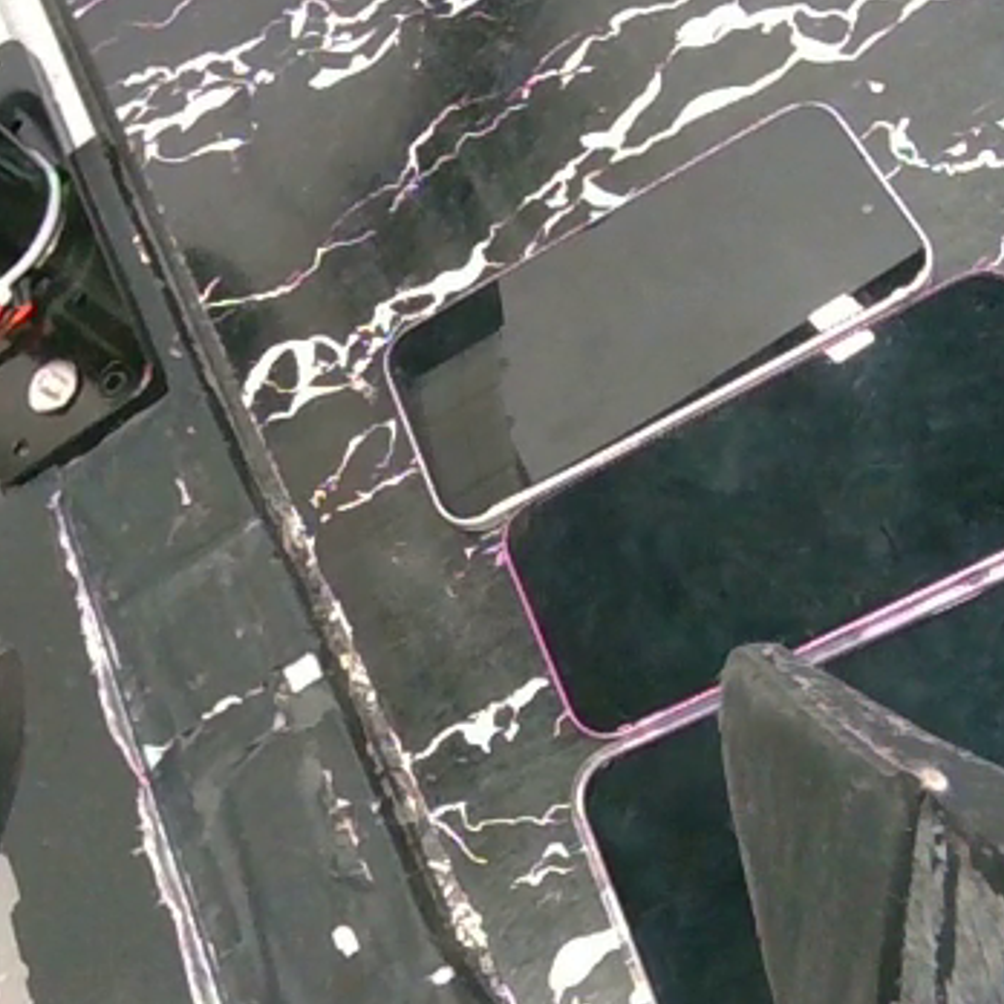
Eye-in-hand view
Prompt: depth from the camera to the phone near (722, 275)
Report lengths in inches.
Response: 13.4 inches

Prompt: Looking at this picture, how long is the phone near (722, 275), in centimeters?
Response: 14.7 centimeters

